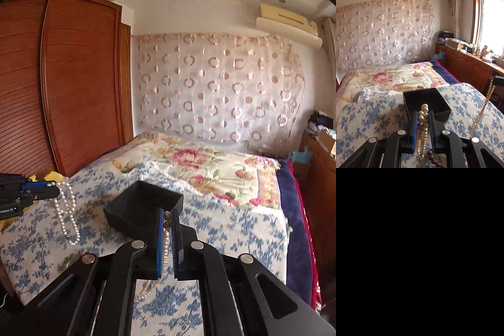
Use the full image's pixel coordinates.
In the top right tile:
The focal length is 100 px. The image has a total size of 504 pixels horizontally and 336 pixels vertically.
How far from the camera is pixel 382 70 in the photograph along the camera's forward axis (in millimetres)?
1277

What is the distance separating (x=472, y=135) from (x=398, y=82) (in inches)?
35.63

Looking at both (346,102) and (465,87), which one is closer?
(465,87)

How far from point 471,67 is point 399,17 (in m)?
1.70

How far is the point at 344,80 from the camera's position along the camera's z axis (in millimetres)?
972

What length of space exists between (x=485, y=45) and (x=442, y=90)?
146.8cm

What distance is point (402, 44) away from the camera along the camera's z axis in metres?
1.96

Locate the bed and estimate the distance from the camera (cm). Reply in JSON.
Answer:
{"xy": [365, 118], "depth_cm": 28.8}

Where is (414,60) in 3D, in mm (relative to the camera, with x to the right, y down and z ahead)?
(-123, -554, 2225)

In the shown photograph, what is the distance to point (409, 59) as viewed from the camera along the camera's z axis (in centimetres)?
218.7

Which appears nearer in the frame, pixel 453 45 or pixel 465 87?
pixel 465 87

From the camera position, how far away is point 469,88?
476 mm

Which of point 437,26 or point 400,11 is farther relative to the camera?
point 437,26

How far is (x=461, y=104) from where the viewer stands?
36.8 centimetres

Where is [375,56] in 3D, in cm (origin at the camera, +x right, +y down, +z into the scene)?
(-96.6, -59.9, 184.1)

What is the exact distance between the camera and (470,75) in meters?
1.47

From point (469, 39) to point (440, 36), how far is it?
28.36 inches

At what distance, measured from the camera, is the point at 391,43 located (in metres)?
1.84
